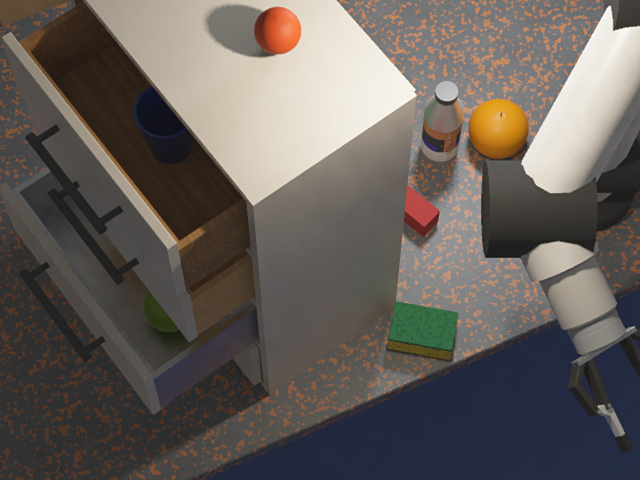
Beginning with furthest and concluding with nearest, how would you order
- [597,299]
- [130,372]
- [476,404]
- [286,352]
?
[476,404] → [286,352] → [130,372] → [597,299]

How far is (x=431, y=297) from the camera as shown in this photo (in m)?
2.36

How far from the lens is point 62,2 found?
254.5 cm

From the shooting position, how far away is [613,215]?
2369mm

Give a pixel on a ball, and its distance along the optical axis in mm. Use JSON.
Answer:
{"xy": [277, 30], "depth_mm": 1792}

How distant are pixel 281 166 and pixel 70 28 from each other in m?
0.32

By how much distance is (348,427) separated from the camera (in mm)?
2964

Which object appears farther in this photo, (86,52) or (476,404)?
(476,404)

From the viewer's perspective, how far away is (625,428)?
296.2 cm

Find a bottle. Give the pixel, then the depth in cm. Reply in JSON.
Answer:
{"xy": [442, 125], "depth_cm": 232.9}

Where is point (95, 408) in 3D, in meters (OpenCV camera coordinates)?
(-0.296, 0.222, 2.294)

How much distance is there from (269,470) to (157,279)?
3.467 ft

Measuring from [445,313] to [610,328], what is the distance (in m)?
0.43

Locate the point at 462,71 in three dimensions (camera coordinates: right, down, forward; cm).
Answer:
(20.5, -24.2, 250.0)

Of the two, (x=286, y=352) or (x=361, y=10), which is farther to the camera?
(x=361, y=10)

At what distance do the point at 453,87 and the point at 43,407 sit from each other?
687mm

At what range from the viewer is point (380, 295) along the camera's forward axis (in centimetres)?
227.1

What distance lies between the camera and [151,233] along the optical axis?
1.78 m

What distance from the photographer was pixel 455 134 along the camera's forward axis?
236.2cm
